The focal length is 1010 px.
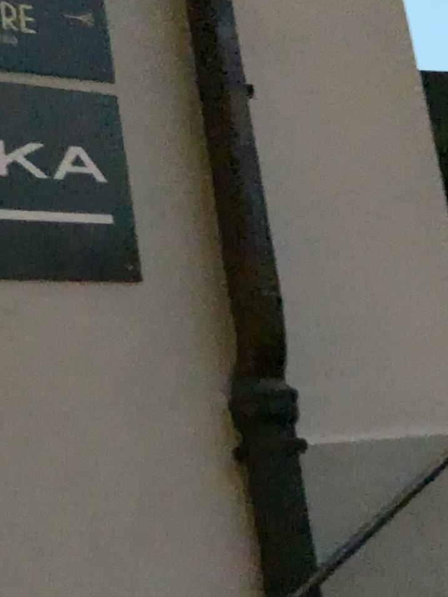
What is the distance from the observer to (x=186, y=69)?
216 centimetres

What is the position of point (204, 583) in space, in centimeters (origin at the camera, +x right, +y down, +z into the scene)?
(-3, 52, 182)

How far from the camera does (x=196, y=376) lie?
1941 millimetres

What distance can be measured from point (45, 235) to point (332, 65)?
87cm

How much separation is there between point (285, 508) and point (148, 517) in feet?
0.83

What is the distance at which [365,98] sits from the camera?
238cm

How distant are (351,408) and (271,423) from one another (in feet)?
0.75

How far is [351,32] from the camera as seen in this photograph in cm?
244

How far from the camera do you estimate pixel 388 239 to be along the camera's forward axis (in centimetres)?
228

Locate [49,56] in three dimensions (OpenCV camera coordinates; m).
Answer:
(-0.35, -0.48, 2.02)

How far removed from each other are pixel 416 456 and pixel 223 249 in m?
0.59

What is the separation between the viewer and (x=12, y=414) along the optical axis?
1.75 metres

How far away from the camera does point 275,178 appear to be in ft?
7.18

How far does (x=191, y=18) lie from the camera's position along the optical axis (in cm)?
220

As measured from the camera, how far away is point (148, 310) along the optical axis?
6.38 ft

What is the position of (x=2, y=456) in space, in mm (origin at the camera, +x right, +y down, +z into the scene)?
(-381, 272, 1716)
